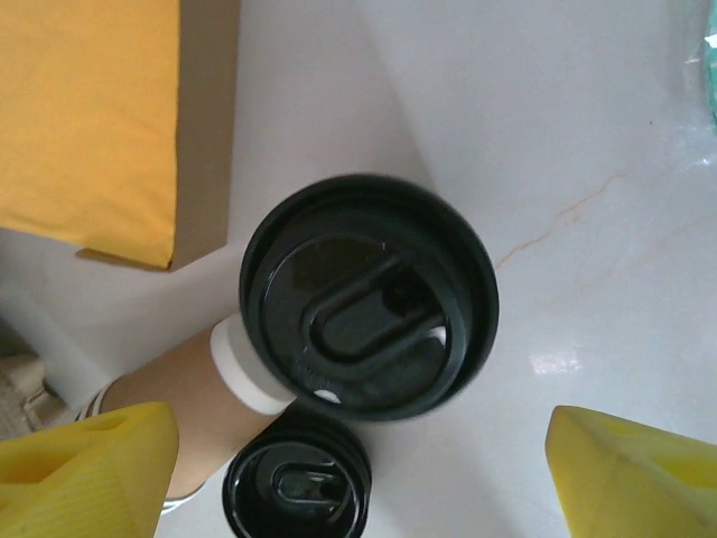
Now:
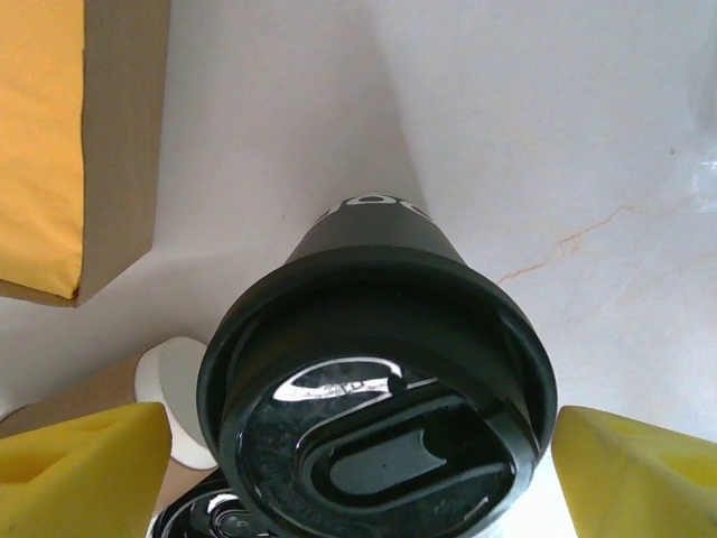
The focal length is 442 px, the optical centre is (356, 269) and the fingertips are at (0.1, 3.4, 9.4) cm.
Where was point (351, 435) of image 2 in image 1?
[336, 297]
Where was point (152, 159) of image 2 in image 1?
[226, 172]
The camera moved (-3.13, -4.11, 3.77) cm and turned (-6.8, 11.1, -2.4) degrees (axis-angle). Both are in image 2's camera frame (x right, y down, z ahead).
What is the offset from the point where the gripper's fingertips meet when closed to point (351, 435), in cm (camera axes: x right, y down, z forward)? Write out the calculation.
In image 1: (336, 297)
Lens distortion: small
Without the rotation = (336, 297) rotated by (6.8, -11.1, 2.4) degrees = (248, 242)
Parallax in y = 242 - 435 = -193 px
Pixels from centre = 242 - 269 = -27 px
Depth = (focal length * move down - pixels from centre * move ahead) / parallax = (442 * (-4.11) - (-27) * 3.77) / (-193) = (-1816.62 - (-101.79)) / (-193) = -1714.83 / (-193) = 8.9 cm
Right of the camera = (x - centre x) * depth / focal length = (351 - 356) * 8.9 / 442 = -0.1 cm
Down from the camera = (y - centre y) * depth / focal length = (435 - 269) * 8.9 / 442 = 3.3 cm
Offset = (right, down, depth) - fingertips = (-0.1, 3.3, 8.9) - (0.1, 3.4, 9.4) = (-0.2, -0.1, -0.5) cm
Between the fingers? yes
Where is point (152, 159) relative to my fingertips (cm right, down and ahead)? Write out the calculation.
In image 1: (226, 172)
Lens distortion: small
Without the rotation = (226, 172) rotated by (6.8, -11.1, 2.4) degrees = (125, 96)
Parallax in y = 96 - 159 = -63 px
Pixels from centre = 96 - 269 = -173 px
Depth = (focal length * move down - pixels from centre * move ahead) / parallax = (442 * (-4.11) - (-173) * 3.77) / (-63) = (-1816.62 - (-652.21)) / (-63) = -1164.41 / (-63) = 18.5 cm
Right of the camera = (x - centre x) * depth / focal length = (152 - 356) * 18.5 / 442 = -8.5 cm
Down from the camera = (y - centre y) * depth / focal length = (159 - 269) * 18.5 / 442 = -4.6 cm
Offset = (right, down, depth) - fingertips = (-8.5, -4.6, 18.5) - (0.1, 3.4, 9.4) = (-8.6, -8.0, 9.1) cm
Between the fingers? no
